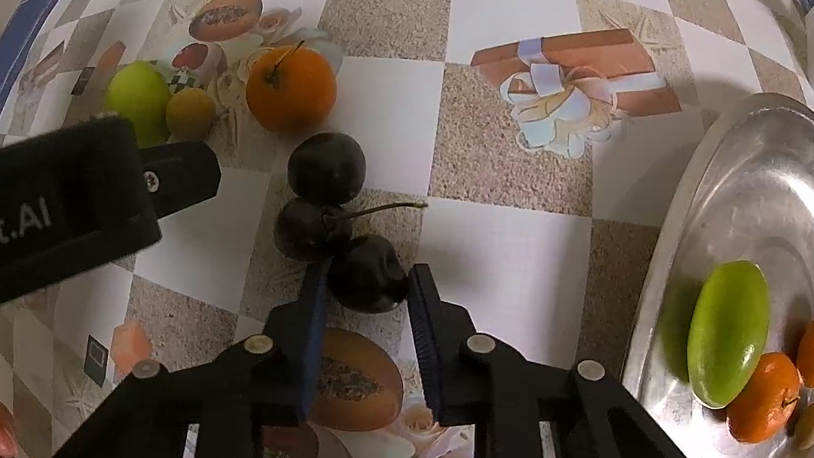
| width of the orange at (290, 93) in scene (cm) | 3.6 |
